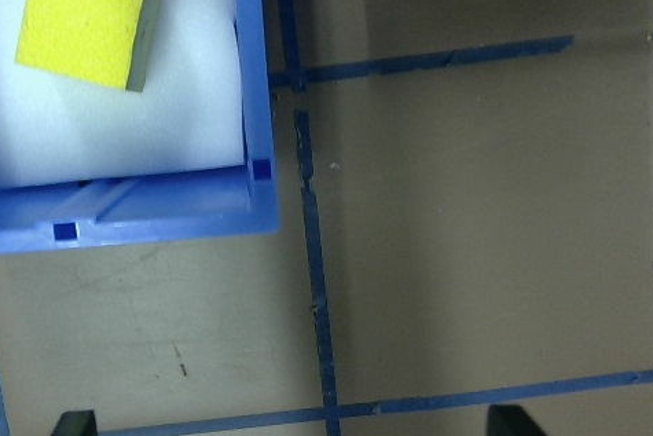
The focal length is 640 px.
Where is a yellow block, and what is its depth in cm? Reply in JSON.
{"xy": [83, 14], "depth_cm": 33.3}
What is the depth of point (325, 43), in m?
0.426
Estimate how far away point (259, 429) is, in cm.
47.0
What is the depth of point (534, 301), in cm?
45.1
